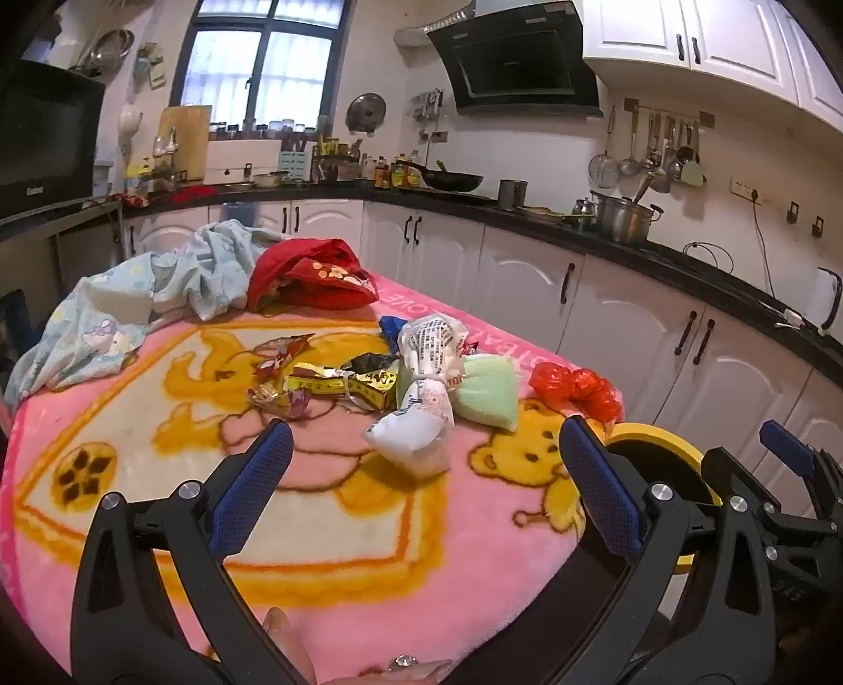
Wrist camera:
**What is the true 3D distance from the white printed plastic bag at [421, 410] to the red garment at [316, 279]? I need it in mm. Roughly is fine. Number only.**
333

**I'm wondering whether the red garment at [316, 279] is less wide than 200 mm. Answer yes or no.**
Yes.

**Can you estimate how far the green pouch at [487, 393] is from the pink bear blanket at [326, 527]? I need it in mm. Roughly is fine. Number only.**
209

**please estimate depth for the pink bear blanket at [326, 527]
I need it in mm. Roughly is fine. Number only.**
204

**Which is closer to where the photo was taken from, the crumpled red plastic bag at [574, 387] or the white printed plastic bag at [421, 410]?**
white printed plastic bag

